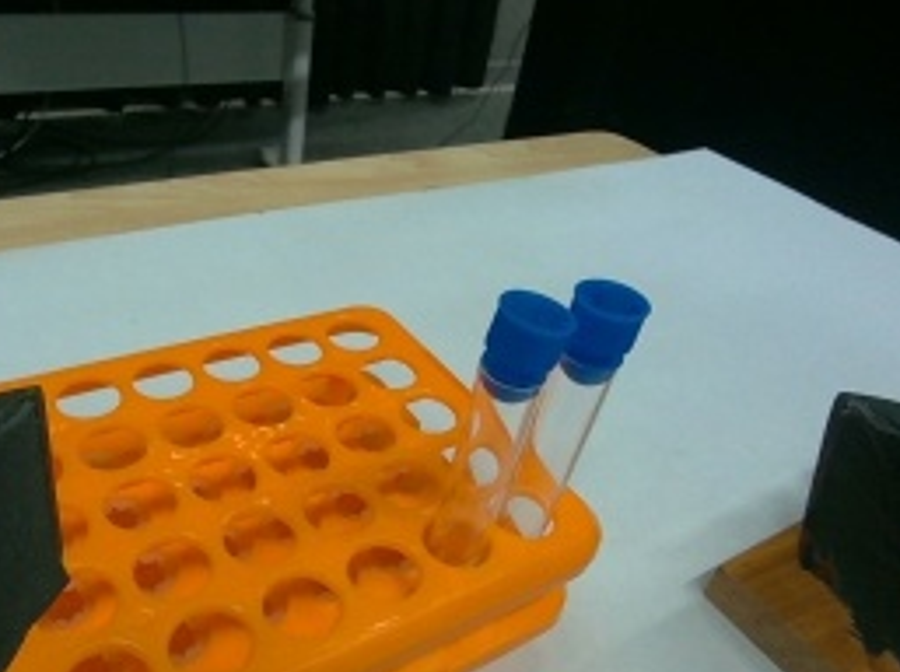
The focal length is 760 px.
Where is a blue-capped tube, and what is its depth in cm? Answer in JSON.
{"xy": [530, 334], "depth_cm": 14.8}
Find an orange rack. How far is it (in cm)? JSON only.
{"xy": [260, 617], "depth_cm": 17.1}
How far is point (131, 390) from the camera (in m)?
0.226
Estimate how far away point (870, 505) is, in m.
0.076
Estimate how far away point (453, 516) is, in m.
0.188
